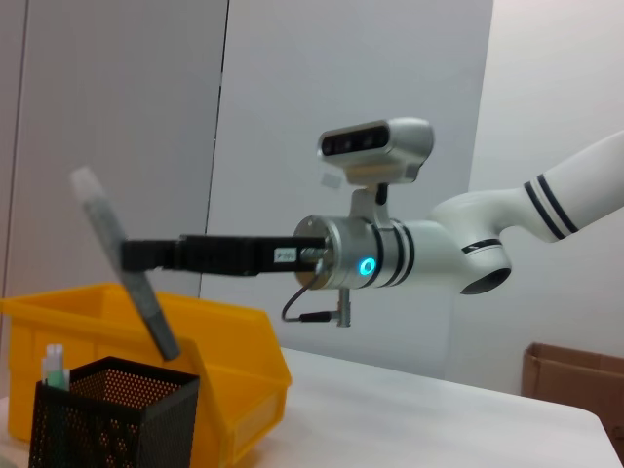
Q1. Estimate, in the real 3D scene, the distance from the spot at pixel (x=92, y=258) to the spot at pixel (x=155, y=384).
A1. About 343 mm.

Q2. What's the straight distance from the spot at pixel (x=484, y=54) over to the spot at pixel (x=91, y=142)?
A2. About 547 mm.

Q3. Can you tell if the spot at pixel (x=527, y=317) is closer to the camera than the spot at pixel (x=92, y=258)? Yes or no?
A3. No.

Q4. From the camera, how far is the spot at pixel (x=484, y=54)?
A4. About 850 mm.

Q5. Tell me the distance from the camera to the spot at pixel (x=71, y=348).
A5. About 476 mm.

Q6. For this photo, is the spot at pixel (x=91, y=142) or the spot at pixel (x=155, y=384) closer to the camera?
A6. The spot at pixel (x=155, y=384).

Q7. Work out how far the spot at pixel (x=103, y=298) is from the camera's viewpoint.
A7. About 611 mm.

